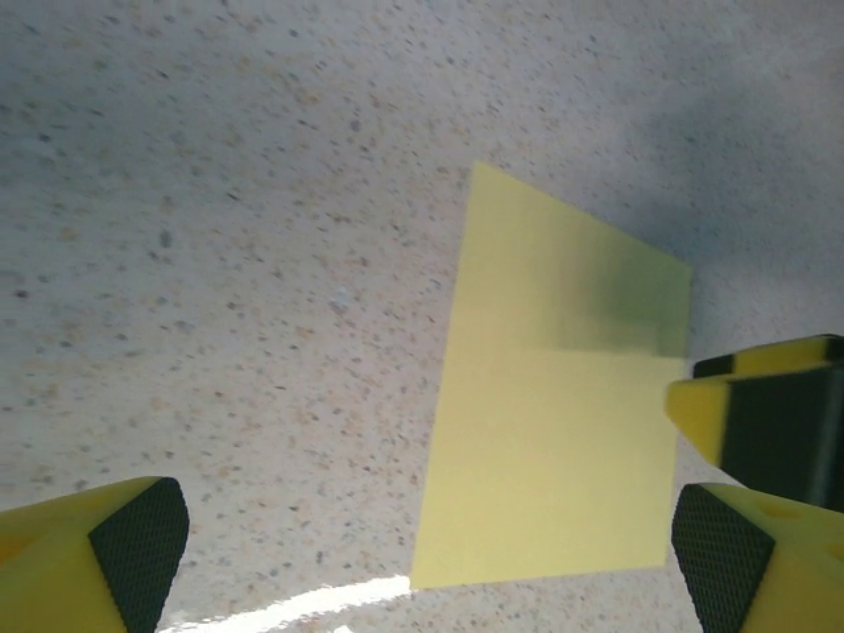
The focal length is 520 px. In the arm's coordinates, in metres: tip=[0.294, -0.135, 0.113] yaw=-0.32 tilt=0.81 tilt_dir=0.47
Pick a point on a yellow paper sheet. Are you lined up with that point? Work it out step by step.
Yellow paper sheet: at (551, 460)
Going straight down, the gripper lands at: (252, 430)
Error right in the image ≈ 0.150 m
Error up in the image ≈ -0.027 m
Image right, in the arm's axes = (cos(yaw), sin(yaw)) = (cos(-0.32), sin(-0.32)) = (0.949, -0.315)
Image up, in the arm's axes = (-sin(yaw), cos(yaw)) = (0.315, 0.949)
Move = error right * image right + error up * image up = 0.150 * (0.949, -0.315) + (-0.027) * (0.315, 0.949) = (0.134, -0.073) m
New position = tip + move = (0.294, -0.135) + (0.134, -0.073) = (0.428, -0.208) m
Length of the move = sqrt(0.134^2 + (-0.073)^2) = 0.153 m
Lined up (within 0.02 m)? 0.153 >= 0.02, so no
